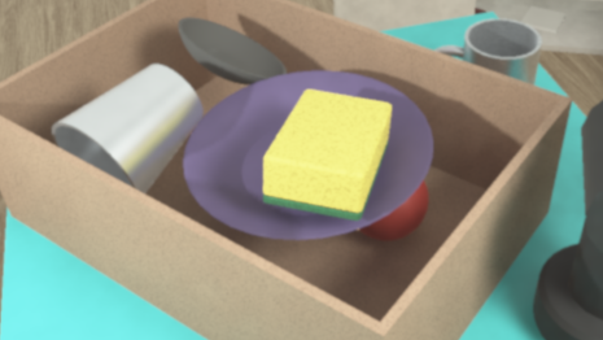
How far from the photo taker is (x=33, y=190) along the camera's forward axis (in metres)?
0.609

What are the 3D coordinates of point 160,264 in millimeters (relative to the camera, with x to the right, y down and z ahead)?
(-98, 65, 539)

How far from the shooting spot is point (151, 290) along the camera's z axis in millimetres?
576

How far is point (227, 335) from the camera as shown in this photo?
537 mm

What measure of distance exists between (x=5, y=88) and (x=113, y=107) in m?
0.113

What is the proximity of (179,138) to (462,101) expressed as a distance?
229mm

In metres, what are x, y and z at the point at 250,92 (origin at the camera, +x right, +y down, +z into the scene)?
(-0.041, -0.064, 0.635)

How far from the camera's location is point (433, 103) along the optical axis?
25.22 inches

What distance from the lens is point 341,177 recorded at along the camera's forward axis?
1.622ft

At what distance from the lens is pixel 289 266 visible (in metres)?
0.607

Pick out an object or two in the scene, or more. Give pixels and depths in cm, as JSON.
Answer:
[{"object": "cup", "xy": [132, 126], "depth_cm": 55.2}, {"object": "bowl", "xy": [228, 52], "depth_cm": 70.5}, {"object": "sponge", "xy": [327, 155], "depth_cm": 50.8}]

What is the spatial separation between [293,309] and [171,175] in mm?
278

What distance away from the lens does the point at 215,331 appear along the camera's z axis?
54.6 centimetres

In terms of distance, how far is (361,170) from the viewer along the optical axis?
1.621 feet
